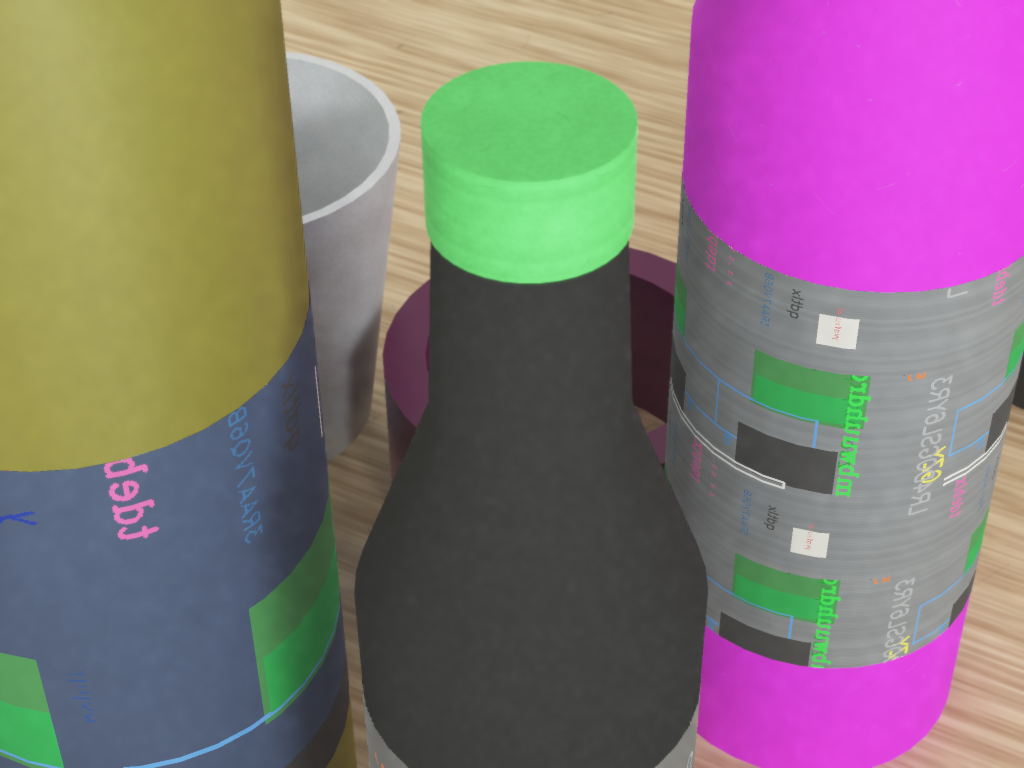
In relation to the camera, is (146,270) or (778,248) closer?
(146,270)

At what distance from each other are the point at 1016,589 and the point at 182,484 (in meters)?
0.263

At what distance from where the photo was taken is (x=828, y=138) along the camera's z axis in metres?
0.351

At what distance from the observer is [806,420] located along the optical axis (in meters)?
0.395

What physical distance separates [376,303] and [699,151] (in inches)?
6.71

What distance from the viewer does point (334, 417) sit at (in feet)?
1.780

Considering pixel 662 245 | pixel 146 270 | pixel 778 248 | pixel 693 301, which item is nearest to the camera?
pixel 146 270

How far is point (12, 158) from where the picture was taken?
286 millimetres

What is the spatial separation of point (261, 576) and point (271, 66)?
0.103 meters

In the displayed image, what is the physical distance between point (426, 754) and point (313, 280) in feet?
0.660

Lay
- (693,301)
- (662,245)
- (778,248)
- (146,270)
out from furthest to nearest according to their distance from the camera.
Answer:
(662,245) → (693,301) → (778,248) → (146,270)

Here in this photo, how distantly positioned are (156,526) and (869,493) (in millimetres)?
152

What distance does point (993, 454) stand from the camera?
0.420 m

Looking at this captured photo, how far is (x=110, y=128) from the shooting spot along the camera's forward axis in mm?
289

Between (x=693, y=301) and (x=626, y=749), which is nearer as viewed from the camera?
(x=626, y=749)

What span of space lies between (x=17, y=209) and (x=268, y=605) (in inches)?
4.35

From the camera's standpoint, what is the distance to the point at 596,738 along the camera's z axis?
1.021 ft

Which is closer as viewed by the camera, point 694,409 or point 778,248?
point 778,248

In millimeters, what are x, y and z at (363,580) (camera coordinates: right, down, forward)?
(-25, 33, 322)

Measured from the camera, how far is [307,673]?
398mm

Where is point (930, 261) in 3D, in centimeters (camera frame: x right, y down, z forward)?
(7.9, -2.3, 36.6)

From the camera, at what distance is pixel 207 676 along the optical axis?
37.2cm

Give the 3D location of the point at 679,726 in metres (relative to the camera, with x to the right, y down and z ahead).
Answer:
(0.028, 0.058, 0.327)
